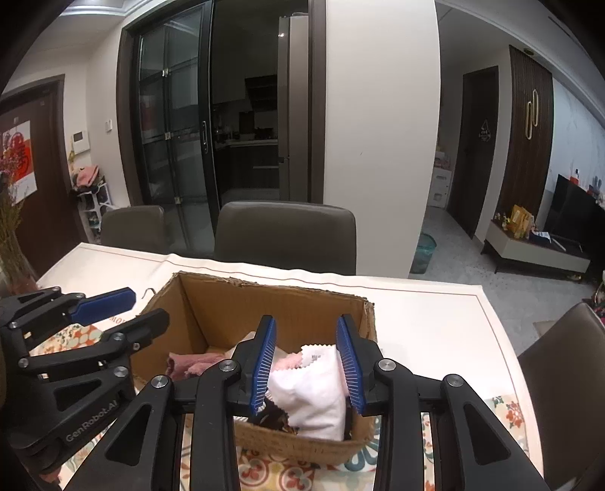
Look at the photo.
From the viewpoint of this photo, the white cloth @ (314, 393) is 18.4 cm away.
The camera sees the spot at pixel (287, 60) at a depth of 102.3 cm.
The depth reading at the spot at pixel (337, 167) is 114.0 cm.
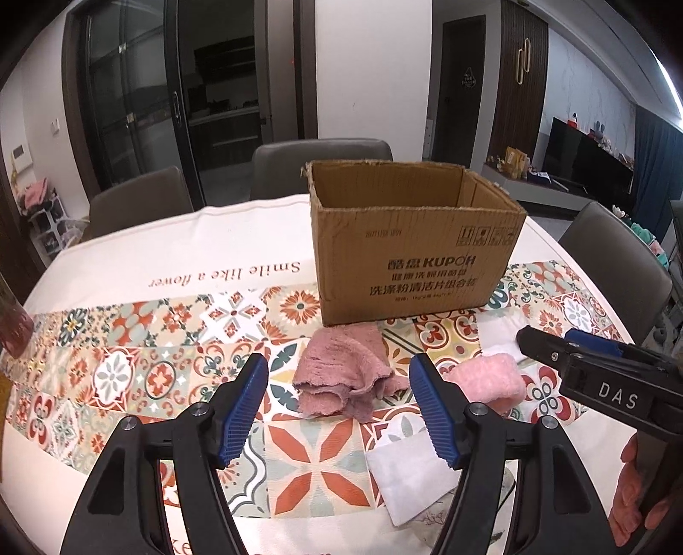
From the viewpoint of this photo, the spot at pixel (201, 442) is 6.2 cm away.
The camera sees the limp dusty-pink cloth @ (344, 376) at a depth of 22.6 cm.
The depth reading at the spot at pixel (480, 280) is 28.4 cm.
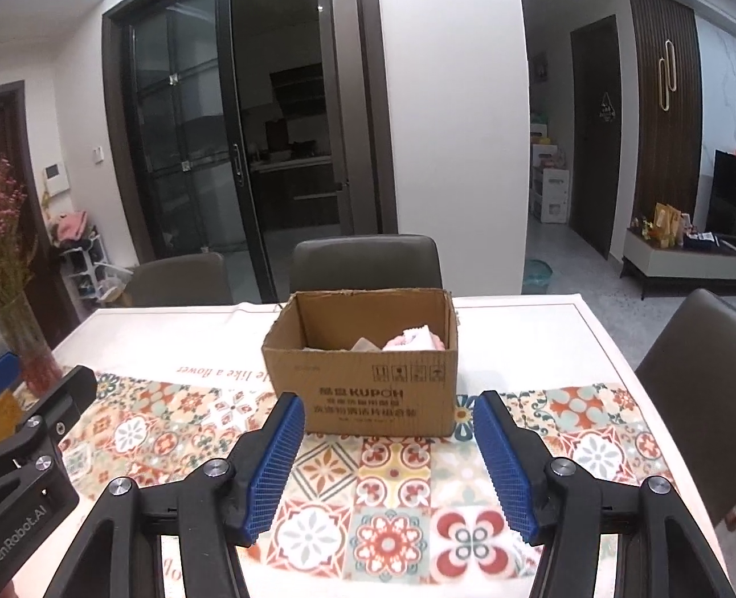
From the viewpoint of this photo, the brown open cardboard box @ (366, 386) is 40.0 cm away.
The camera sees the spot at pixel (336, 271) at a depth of 84.6 cm.
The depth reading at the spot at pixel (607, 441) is 36.8 cm.
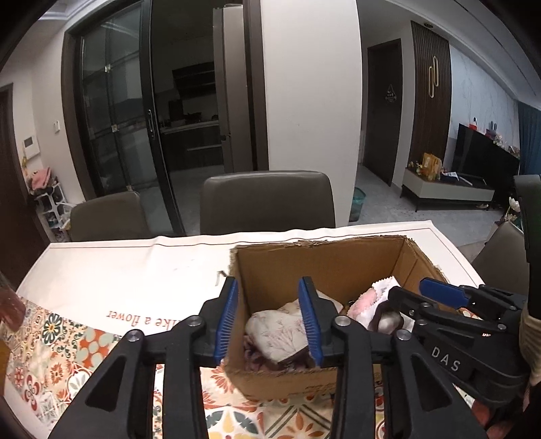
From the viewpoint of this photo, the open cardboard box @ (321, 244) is 23.4 cm away.
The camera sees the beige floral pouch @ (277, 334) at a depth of 21.6 cm.
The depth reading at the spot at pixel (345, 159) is 121.6 cm.
